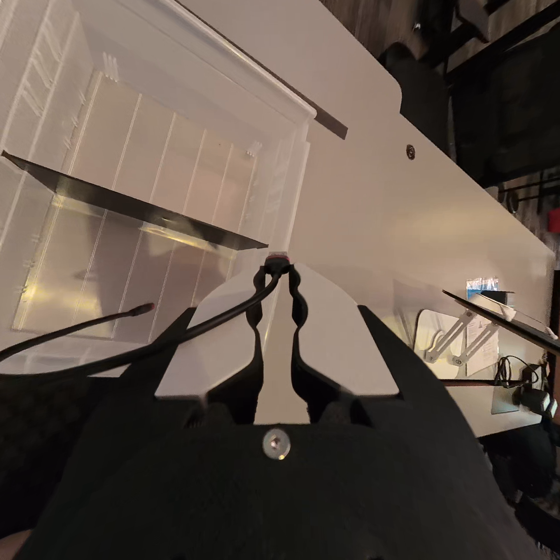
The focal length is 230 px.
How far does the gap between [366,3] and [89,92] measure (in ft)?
6.55

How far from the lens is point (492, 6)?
3.568 feet

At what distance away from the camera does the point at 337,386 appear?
0.07 m

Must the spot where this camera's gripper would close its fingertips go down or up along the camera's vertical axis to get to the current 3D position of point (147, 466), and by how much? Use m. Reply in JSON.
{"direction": "down", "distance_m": 0.044}

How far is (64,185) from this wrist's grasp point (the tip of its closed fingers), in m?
0.19

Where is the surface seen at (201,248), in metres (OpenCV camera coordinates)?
(-0.095, -0.038, 0.285)

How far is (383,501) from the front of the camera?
0.04m

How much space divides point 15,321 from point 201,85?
27.7 cm

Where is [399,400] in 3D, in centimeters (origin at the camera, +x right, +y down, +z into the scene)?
(3.2, 3.2, 6.2)

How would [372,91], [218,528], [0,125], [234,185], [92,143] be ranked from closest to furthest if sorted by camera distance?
[218,528] < [0,125] < [92,143] < [234,185] < [372,91]

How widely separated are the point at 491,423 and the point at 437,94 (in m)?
1.27

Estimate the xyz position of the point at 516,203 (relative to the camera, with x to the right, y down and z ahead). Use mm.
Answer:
(2529, -818, 2510)

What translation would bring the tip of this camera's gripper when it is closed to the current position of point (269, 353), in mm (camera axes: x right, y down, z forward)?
(-14, 112, 193)

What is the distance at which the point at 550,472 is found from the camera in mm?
1076

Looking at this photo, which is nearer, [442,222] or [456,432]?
[456,432]

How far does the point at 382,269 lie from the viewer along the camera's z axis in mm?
496

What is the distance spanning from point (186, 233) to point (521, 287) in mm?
1205

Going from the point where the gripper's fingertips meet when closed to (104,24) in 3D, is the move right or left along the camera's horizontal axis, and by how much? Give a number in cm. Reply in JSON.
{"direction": "left", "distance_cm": 14.2}

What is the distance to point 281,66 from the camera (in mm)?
334

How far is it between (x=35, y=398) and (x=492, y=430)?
117.6cm

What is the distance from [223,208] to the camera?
0.30m

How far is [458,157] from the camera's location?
1.06 meters

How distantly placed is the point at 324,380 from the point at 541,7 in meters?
5.38

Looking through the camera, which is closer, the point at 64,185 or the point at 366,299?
the point at 64,185

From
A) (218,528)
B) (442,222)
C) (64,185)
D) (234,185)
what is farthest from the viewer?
(442,222)

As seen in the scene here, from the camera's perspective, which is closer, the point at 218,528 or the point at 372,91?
the point at 218,528

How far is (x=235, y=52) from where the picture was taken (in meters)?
0.20
